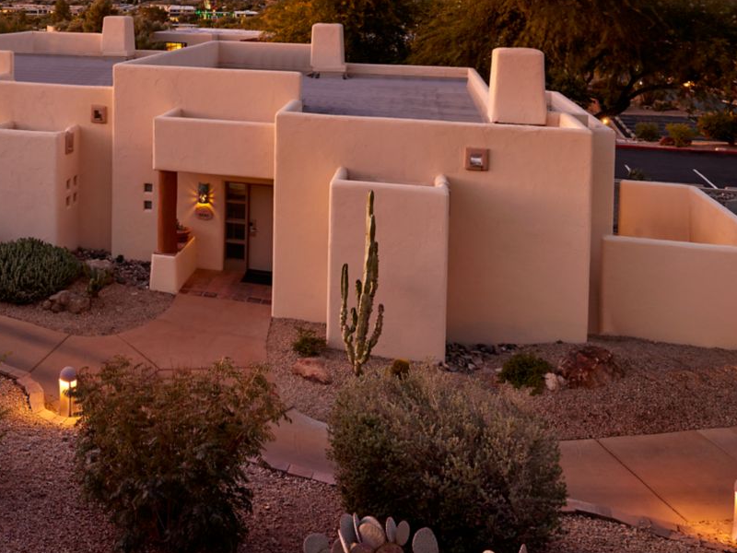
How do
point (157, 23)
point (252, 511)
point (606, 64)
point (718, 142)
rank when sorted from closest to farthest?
point (252, 511) < point (606, 64) < point (718, 142) < point (157, 23)

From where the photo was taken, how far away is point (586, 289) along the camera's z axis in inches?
526

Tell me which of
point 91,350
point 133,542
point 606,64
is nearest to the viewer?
point 133,542

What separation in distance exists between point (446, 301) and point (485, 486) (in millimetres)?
6475

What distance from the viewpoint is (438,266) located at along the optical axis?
12.5m

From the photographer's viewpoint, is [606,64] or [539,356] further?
[606,64]

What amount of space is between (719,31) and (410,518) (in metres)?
23.6

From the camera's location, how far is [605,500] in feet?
30.5

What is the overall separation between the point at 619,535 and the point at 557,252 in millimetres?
5732

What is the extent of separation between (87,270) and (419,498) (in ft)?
30.6

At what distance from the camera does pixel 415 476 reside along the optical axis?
6.66 meters

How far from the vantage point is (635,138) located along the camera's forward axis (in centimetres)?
4242

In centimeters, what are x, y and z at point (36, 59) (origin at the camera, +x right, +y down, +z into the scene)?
(-850, -559, 2261)

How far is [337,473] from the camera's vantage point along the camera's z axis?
7661 mm

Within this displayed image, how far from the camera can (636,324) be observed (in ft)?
45.1

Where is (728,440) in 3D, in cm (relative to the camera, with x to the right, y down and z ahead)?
(369, 170, 1096)

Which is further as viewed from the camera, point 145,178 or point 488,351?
point 145,178

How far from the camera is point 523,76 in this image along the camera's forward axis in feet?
46.3

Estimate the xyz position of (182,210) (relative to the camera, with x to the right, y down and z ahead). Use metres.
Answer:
(-3.19, -1.13, 15.73)

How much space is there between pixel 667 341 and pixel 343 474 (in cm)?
763

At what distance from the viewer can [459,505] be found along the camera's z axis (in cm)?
658

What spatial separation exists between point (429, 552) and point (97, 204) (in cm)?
1297

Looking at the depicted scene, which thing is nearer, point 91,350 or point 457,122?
point 91,350
